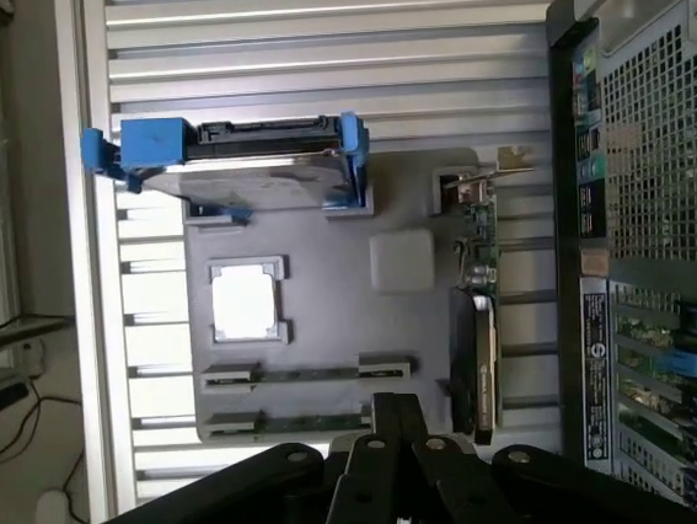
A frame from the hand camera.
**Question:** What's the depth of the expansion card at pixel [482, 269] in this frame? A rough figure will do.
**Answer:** Looks like 11 inches.

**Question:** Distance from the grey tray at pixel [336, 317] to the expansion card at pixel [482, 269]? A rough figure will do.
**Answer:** roughly 5 inches

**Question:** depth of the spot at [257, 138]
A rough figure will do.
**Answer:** Maybe 8 inches.

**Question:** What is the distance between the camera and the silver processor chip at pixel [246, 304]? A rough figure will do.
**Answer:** Maybe 14 inches.

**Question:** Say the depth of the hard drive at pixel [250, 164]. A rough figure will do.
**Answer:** Approximately 8 inches.

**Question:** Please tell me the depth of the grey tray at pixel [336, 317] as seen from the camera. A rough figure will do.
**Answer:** Depth: 14 inches.

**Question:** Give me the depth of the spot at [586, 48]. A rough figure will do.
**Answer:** It's 12 inches away.

